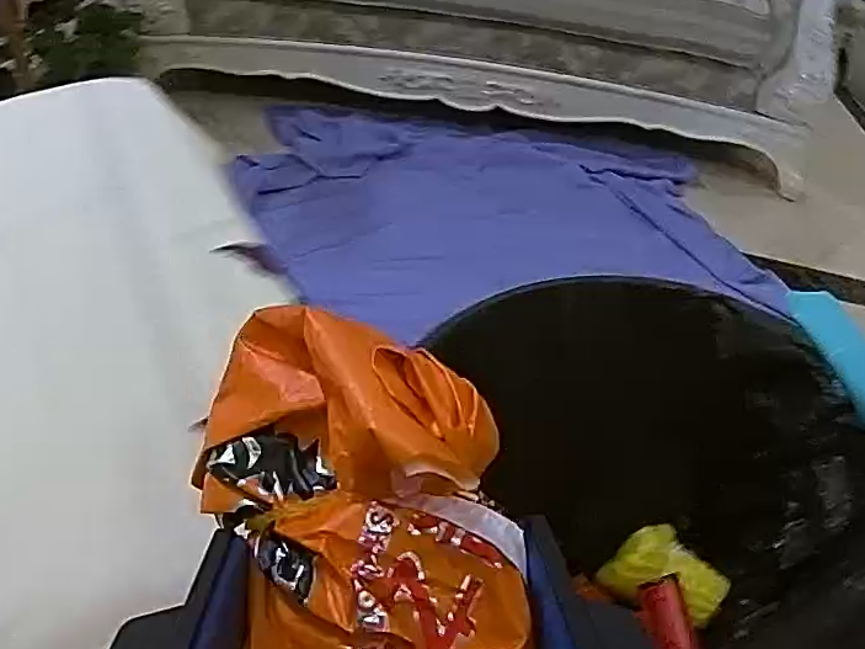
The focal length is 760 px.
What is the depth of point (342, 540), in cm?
9.9
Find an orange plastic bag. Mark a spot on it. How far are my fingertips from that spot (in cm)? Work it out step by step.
Where the fingertips would meet: at (375, 559), depth ≈ 13.1 cm
Orange plastic bag: at (350, 453), depth ≈ 10.4 cm
Forward = object depth - fingertip depth = 10.4 - 13.1 = -2.7 cm
Right of the fingertips ≈ -0.4 cm
Down from the fingertips ≈ -2.2 cm
Total distance = √(forward² + right² + down²) = √((-2.7)² + (-0.4)² + (-2.2)²) = 3.5 cm
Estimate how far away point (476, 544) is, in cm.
10.0
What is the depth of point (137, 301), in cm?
23.8
